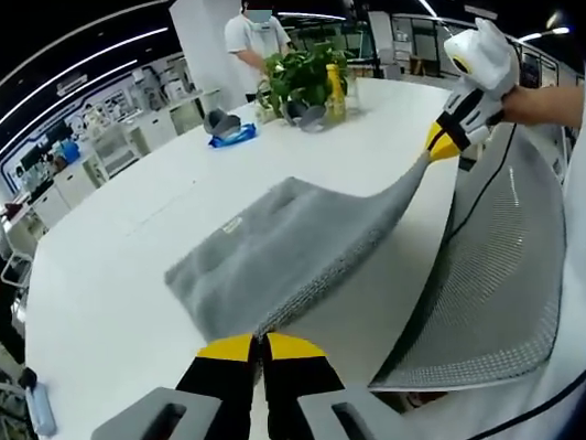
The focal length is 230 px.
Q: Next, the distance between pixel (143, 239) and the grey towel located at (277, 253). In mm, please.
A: Looks like 317 mm.
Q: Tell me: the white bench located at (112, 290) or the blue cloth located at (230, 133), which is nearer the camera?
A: Closer: the white bench
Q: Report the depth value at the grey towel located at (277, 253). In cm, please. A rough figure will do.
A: Roughly 36 cm from the viewpoint.
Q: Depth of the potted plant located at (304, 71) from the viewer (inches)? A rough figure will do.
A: Depth: 27 in.
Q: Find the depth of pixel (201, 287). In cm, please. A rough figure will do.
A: The camera is 33 cm from pixel (201, 287).
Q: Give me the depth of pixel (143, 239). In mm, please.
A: Maybe 443 mm.
